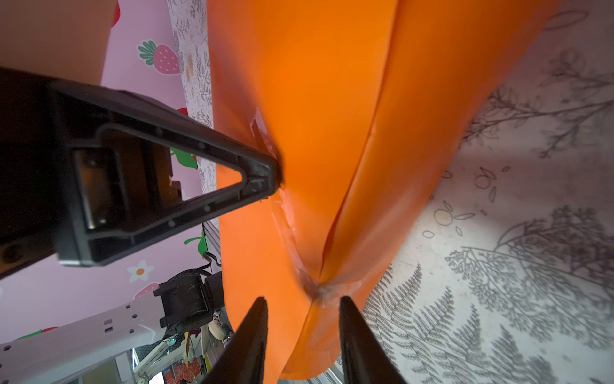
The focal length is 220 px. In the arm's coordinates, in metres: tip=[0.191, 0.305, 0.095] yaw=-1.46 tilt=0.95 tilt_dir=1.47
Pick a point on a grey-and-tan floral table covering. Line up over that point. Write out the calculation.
Grey-and-tan floral table covering: at (491, 303)
Going straight down, the gripper lands at: (319, 298)
Gap right in the image ≈ 0.047 m
Gap up in the image ≈ -0.007 m
Image right, in the arm's axes = (cos(yaw), sin(yaw)) = (cos(-1.46), sin(-1.46)) = (0.111, -0.994)
Image up, in the arm's axes = (-sin(yaw), cos(yaw)) = (0.994, 0.111)
Move = gap right × image right + gap up × image up = 0.047 × (0.111, -0.994) + (-0.007) × (0.994, 0.111) = (-0.002, -0.047) m
New position = tip + move = (0.191, 0.305) + (-0.002, -0.047) = (0.189, 0.258) m
Length of the move = √((-0.002)² + (-0.047)²) = 0.047 m
Already lined up (within 0.02 m)? 0.047 ≥ 0.02, so no
